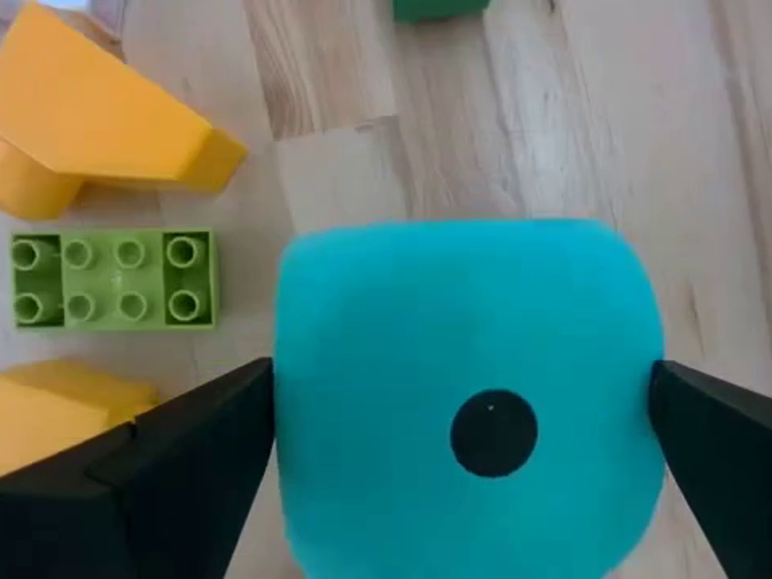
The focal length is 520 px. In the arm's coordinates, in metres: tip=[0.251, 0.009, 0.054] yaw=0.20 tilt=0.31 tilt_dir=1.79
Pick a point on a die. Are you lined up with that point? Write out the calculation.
Die: pixel (299, 386)
Going straight down, the gripper lands at: (469, 379)
Error right in the image ≈ -0.033 m
Error up in the image ≈ 0.000 m
Image right, in the arm's axes = (cos(yaw), sin(yaw)) = (cos(0.20), sin(0.20)) = (0.980, 0.199)
Image up, in the arm's axes = (-sin(yaw), cos(yaw)) = (-0.199, 0.980)
Move = error right × image right + error up × image up = -0.033 × (0.980, 0.199) + 0.000 × (-0.199, 0.980) = (-0.032, -0.007) m
Goal = tip + move = (0.251, 0.009) + (-0.032, -0.007) = (0.219, 0.002) m
Length of the move = √((-0.032)² + (-0.007)²) = 0.033 m
Lined up (within 0.02 m)? 0.033 ≥ 0.02, so no
